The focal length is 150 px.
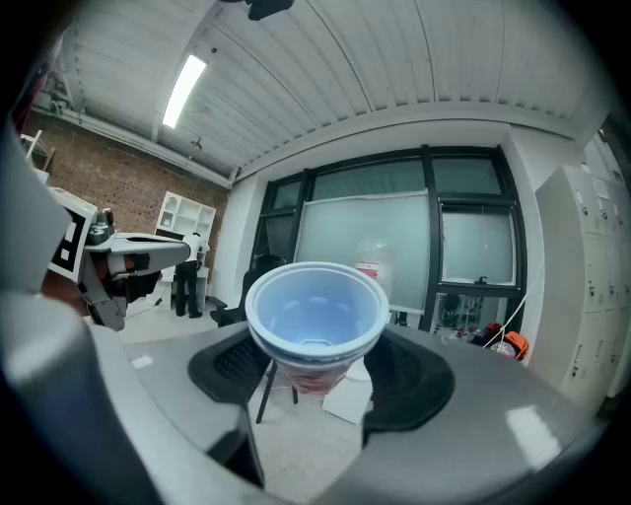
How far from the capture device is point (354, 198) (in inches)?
66.82

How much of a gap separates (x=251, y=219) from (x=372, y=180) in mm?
1956

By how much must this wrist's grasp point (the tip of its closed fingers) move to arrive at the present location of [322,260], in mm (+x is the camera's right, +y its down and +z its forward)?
(56, 86, 1679)

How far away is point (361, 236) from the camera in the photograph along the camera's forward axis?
5.195ft

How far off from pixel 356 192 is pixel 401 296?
1.313 m

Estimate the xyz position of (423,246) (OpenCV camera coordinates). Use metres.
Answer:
(0.987, -0.031, 1.238)

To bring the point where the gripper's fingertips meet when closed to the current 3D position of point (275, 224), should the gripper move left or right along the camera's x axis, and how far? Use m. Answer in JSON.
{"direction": "left", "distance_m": 0.715}

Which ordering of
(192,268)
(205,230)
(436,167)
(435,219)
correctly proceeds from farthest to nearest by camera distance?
1. (205,230)
2. (192,268)
3. (436,167)
4. (435,219)

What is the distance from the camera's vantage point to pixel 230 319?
114.6 cm

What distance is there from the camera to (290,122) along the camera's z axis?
156.3 cm

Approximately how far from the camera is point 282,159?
2045 mm

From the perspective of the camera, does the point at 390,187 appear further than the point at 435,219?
Yes

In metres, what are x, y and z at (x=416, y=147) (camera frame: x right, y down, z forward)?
(1.108, -1.158, 1.312)

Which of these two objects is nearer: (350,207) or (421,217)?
(421,217)

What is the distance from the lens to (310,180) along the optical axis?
7.036ft

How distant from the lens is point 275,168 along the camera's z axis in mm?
2185

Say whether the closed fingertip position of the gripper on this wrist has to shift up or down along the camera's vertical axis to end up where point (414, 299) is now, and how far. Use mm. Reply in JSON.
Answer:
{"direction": "down", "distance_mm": 411}

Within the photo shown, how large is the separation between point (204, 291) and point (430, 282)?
3.121 metres

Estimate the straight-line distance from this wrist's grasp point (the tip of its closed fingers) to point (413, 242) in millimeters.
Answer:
1505

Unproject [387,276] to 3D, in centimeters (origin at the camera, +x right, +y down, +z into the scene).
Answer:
(41.5, 16.4, 84.0)

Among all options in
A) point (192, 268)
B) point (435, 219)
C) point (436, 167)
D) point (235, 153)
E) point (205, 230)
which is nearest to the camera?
point (435, 219)

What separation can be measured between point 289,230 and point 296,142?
129.1cm

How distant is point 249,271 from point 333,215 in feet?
3.860

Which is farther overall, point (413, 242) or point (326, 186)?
point (326, 186)

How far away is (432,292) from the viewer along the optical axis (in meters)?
1.065

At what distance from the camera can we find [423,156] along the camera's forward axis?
1241mm

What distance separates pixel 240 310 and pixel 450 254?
1.897 m
